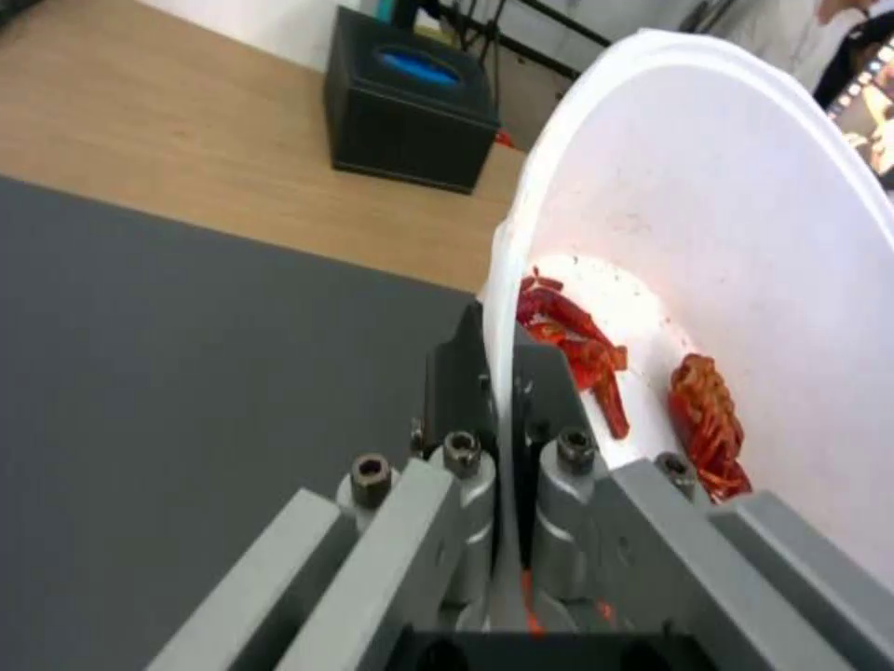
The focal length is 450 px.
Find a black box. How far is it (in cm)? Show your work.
Pixel: (411, 115)
Edge pixels: (325, 84), (496, 117)
Size in the image = sqrt((496 - 325)^2 + (117 - 84)^2) = 174 px
Physical size: about 22.0 cm
Distance = focal length * physical size / size in the image = 450 * 22.0 / 174 = 56.9 cm
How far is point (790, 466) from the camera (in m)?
0.209
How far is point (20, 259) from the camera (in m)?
0.361
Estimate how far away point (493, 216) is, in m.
0.651
